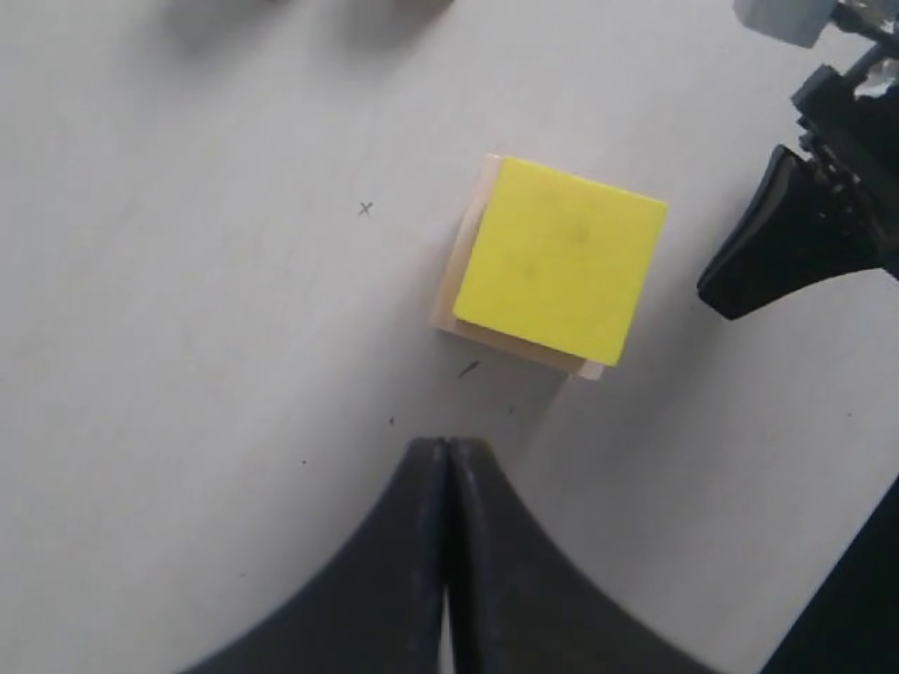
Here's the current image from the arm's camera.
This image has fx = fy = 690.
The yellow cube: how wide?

Close to 5.9 centimeters.

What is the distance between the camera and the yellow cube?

Its depth is about 23.8 centimeters.

